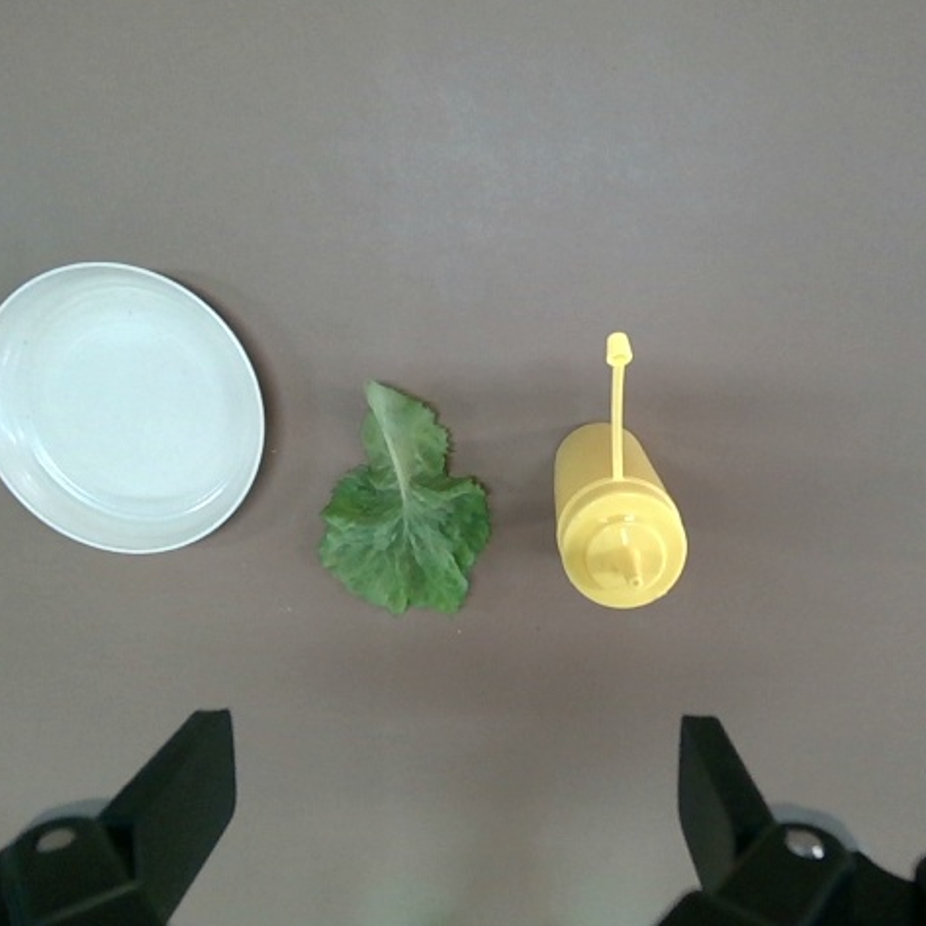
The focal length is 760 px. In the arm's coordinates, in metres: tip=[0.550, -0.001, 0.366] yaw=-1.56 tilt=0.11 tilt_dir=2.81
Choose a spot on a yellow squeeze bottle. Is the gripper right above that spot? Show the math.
Yellow squeeze bottle: at (619, 525)
Spot straight below the gripper: (512, 427)
Gap right in the image ≈ 0.056 m
Gap up in the image ≈ -0.017 m
Image right, in the arm's axes = (cos(yaw), sin(yaw)) = (cos(-1.56), sin(-1.56)) = (0.011, -1.000)
Image up, in the arm's axes = (-sin(yaw), cos(yaw)) = (1.000, 0.011)
Move = gap right × image right + gap up × image up = 0.056 × (0.011, -1.000) + (-0.017) × (1.000, 0.011) = (-0.016, -0.056) m
Goal = tip + move = (0.550, -0.001) + (-0.016, -0.056) = (0.534, -0.057) m
Distance to move = √((-0.016)² + (-0.056)²) = 0.058 m
Lined up (within 0.02 m)? 0.058 ≥ 0.02, so no
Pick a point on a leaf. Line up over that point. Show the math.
Leaf: at (406, 525)
Spot straight below the gripper: (512, 427)
Gap right in the image ≈ -0.074 m
Gap up in the image ≈ -0.065 m
Image right, in the arm's axes = (cos(yaw), sin(yaw)) = (cos(-1.56), sin(-1.56)) = (0.011, -1.000)
Image up, in the arm's axes = (-sin(yaw), cos(yaw)) = (1.000, 0.011)
Move = gap right × image right + gap up × image up = -0.074 × (0.011, -1.000) + (-0.065) × (1.000, 0.011) = (-0.066, 0.073) m
Goal = tip + move = (0.550, -0.001) + (-0.066, 0.073) = (0.484, 0.072) m
Distance to move = √((-0.066)² + 0.073²) = 0.098 m
Lined up before moving (within 0.02 m)? 0.098 ≥ 0.02, so no
